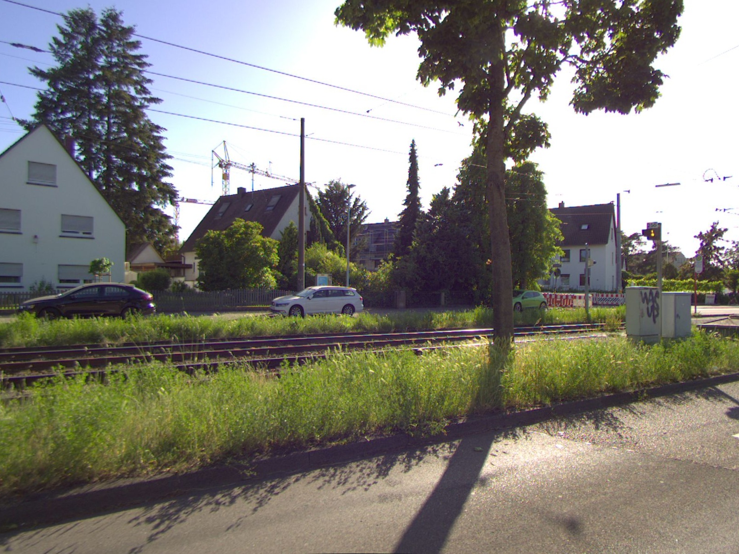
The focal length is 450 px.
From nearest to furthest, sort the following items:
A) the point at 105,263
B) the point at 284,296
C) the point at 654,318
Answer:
the point at 654,318, the point at 284,296, the point at 105,263

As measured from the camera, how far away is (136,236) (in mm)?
43298

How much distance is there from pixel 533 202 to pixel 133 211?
35.9 metres

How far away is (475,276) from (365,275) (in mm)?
7996

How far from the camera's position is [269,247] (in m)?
26.6

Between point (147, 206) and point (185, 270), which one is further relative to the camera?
point (147, 206)

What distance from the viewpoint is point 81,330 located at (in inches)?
430

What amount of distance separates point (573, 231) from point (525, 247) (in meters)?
22.6

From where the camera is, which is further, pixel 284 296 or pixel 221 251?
pixel 221 251

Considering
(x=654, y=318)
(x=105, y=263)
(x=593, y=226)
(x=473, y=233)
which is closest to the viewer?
(x=654, y=318)

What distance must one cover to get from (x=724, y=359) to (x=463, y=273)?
24.5 meters

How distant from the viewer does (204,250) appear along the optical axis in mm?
26118

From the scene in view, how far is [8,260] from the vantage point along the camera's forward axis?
23968mm

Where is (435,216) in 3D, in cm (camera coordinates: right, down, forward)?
(502, -441, 3456)

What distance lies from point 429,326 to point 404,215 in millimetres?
28274

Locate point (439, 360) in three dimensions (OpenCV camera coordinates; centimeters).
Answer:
(94, 107, 607)

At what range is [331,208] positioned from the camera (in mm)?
49691

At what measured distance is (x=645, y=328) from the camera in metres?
9.76

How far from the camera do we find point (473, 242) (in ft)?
117

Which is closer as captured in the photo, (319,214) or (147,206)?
(319,214)

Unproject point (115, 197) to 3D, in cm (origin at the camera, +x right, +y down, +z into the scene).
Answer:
(-2455, -742, 4375)

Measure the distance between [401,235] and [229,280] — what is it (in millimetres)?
20992

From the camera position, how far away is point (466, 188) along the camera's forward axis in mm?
36885
